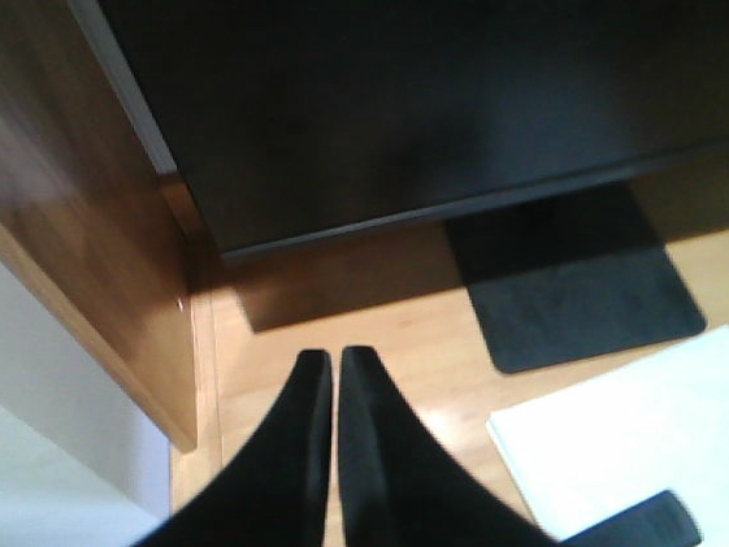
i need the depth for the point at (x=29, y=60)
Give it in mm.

About 363 mm from the camera.

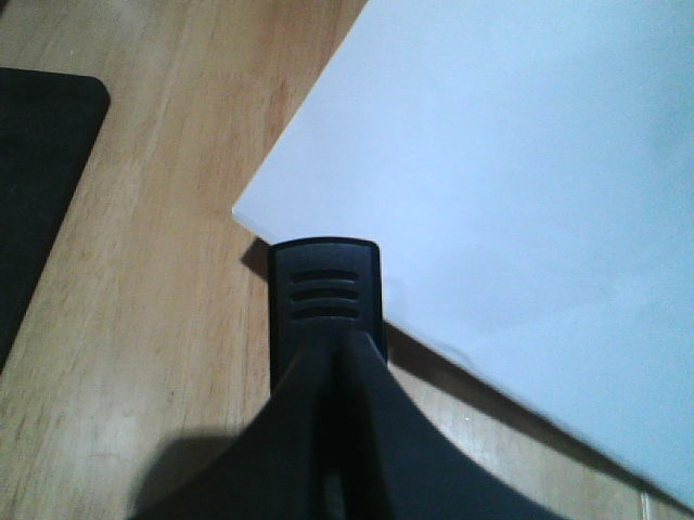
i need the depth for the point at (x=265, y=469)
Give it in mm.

About 68 mm from the camera.

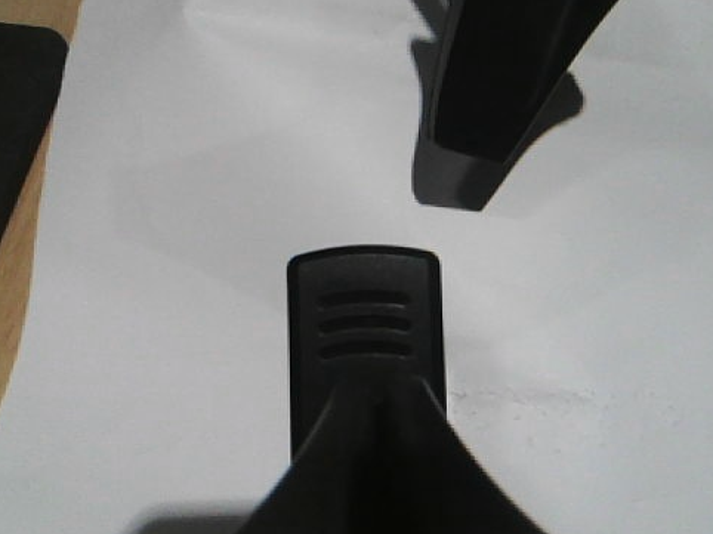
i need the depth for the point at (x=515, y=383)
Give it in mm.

About 221 mm from the camera.

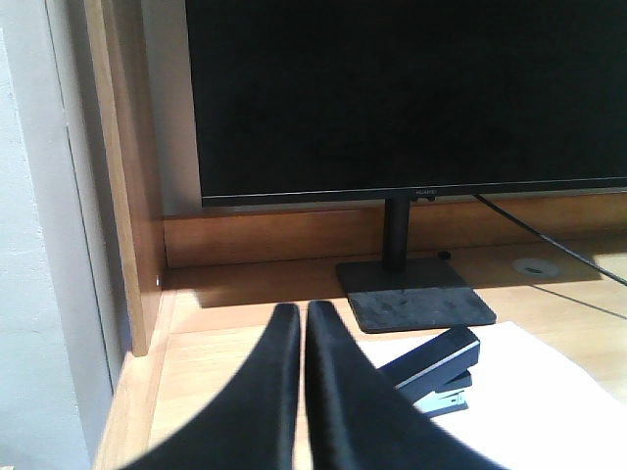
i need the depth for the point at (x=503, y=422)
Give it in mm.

About 424 mm from the camera.

